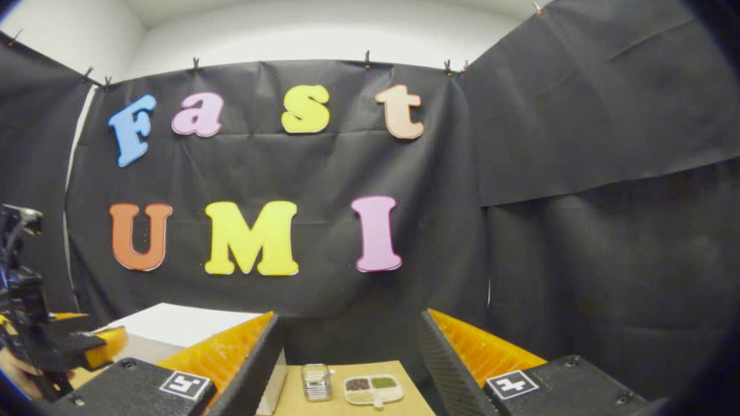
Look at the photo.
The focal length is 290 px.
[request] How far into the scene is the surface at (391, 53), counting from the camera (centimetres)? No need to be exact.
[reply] I'd say 133 cm.
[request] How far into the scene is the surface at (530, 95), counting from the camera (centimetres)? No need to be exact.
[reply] I'd say 80 cm.
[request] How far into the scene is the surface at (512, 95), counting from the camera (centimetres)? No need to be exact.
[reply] I'd say 89 cm.
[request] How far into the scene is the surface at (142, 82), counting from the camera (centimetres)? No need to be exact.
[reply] I'd say 90 cm.
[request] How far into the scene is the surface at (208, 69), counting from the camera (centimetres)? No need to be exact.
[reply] I'd say 101 cm.
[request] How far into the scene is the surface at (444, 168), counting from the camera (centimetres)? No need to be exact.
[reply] I'd say 115 cm.
